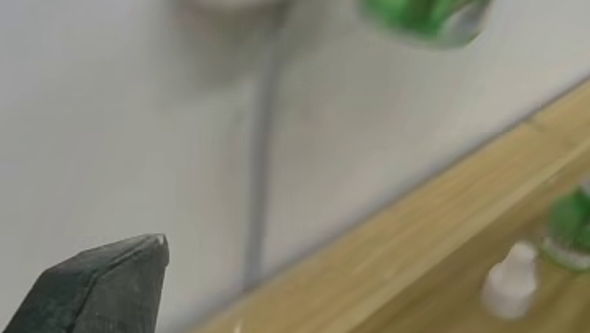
From this view, does the small white cap at pixel (512, 283) appear wider than 5.5 centimetres? Reply YES or NO. -> NO
To get the small white cap at pixel (512, 283) to the horizontal middle of the wrist-camera image, which way does it need to be moved sideways? -> left
